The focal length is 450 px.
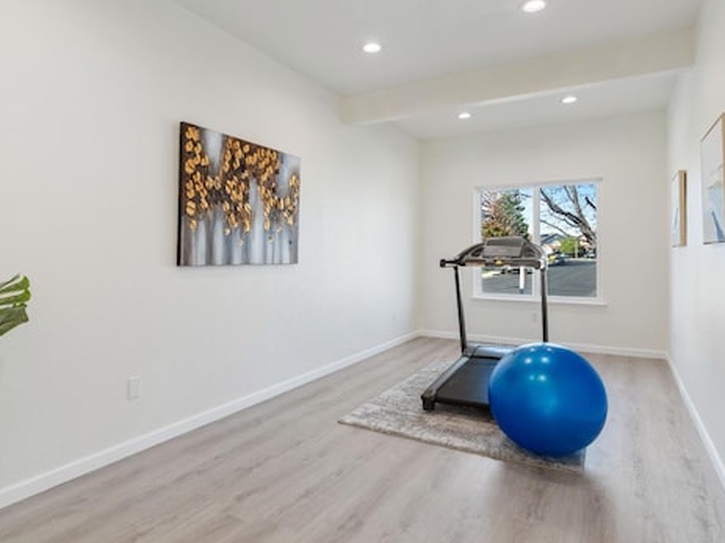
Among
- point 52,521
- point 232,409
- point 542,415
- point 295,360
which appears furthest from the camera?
point 295,360

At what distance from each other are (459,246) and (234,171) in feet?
12.5

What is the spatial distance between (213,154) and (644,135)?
4785 mm

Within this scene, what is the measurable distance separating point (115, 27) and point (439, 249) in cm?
475

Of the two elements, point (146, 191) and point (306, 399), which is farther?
point (306, 399)

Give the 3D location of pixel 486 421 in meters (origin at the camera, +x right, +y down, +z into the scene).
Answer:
(0.87, 1.06, 3.29)

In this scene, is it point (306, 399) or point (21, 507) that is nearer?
point (21, 507)

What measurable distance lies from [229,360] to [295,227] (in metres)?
1.25

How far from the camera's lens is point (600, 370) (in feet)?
15.5

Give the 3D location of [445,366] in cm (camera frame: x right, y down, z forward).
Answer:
(85, 98, 476)

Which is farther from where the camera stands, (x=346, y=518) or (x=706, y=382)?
(x=706, y=382)

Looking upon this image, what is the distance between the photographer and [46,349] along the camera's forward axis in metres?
2.26

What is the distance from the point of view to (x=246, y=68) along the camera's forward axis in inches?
135

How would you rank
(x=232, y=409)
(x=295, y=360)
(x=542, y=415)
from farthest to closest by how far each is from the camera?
(x=295, y=360) → (x=232, y=409) → (x=542, y=415)

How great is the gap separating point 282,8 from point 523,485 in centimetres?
321

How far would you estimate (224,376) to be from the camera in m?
3.33

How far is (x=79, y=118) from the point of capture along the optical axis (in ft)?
7.74

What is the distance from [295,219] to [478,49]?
2.02 metres

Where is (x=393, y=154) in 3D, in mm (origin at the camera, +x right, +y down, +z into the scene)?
(392, -1490, 5696)

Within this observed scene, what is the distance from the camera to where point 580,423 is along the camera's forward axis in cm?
251

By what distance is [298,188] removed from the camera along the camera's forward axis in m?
3.96

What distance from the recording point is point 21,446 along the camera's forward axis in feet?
7.20

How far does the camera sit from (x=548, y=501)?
2266 millimetres
